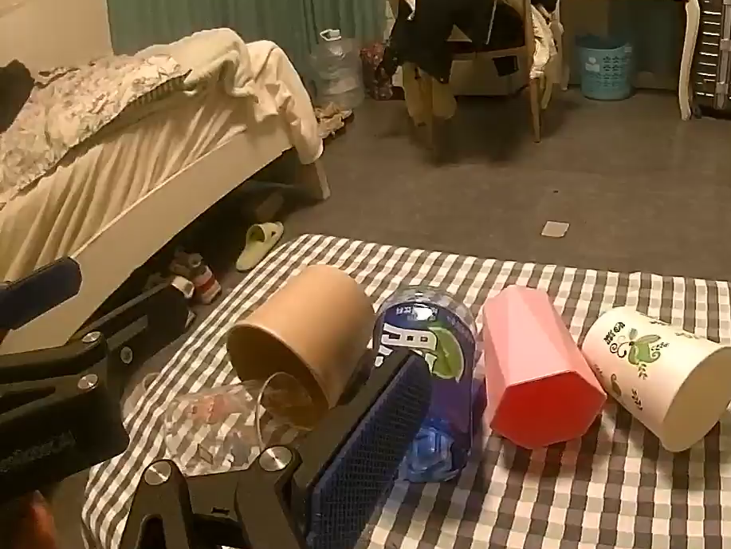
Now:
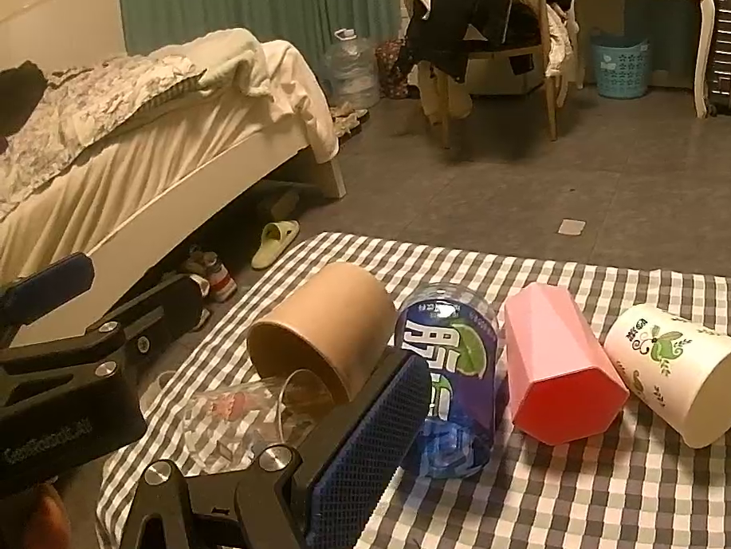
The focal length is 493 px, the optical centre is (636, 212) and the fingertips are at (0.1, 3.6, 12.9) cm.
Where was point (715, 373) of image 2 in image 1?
[693, 377]
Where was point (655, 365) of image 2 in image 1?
[633, 369]
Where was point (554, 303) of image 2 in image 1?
[531, 306]
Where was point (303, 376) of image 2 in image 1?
[281, 378]
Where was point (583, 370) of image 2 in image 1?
[559, 374]
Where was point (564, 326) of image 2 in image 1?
[541, 329]
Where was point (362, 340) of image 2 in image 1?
[340, 342]
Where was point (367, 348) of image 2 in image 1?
[346, 350]
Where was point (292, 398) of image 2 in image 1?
[274, 400]
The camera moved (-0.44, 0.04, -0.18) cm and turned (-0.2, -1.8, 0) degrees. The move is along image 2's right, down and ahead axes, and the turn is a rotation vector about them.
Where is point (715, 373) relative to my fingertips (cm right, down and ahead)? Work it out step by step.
Same point in image 1: (693, 377)
Lens distortion: small
With the camera's turn undone = (693, 377) rotated by (0.2, 1.8, 0) degrees = (709, 376)
Parallax in x = 709 − 715 = -6 px, too small to triangulate
Depth by eye ≈ 24.7 cm
Right of the camera ≈ 4.1 cm
Down from the camera ≈ 8.5 cm
From the fingertips = (right, down, depth) − fingertips = (4.1, 8.5, 24.7) − (0.1, 3.6, 12.9) = (4.0, 4.9, 11.8) cm
Between the fingers? no
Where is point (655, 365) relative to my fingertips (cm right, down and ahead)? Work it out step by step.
Same point in image 1: (633, 369)
Lens distortion: small
With the camera's turn undone = (633, 369) rotated by (0.2, 1.8, 0) degrees = (648, 367)
Parallax in x = 648 − 655 = -7 px, too small to triangulate
Depth by eye ≈ 26.7 cm
Right of the camera ≈ 1.1 cm
Down from the camera ≈ 8.6 cm
From the fingertips = (right, down, depth) − fingertips = (1.1, 8.6, 26.7) − (0.1, 3.6, 12.9) = (1.0, 5.0, 13.8) cm
Between the fingers? no
